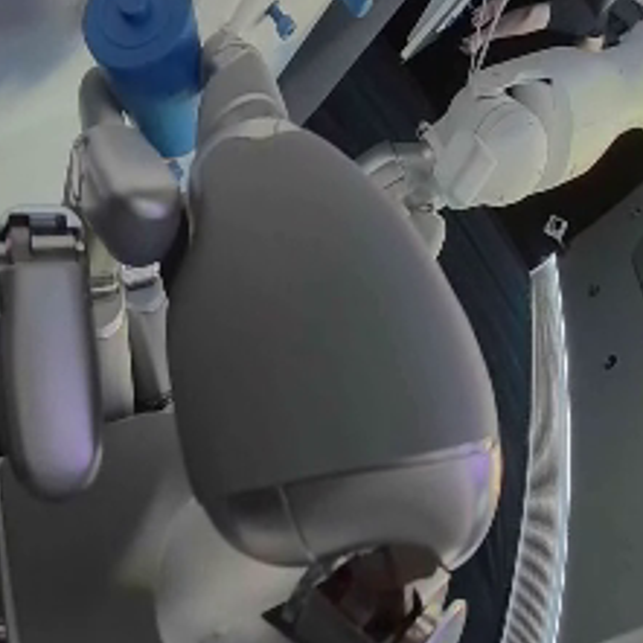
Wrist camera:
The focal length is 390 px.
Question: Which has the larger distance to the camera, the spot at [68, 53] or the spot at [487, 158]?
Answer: The spot at [487, 158].

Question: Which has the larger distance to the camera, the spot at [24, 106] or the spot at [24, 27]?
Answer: The spot at [24, 106].

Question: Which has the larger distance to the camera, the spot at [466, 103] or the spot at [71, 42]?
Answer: The spot at [466, 103].

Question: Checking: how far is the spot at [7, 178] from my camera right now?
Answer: Approx. 14.6 centimeters.

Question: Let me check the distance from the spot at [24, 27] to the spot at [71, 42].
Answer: Approx. 2.6 centimeters.

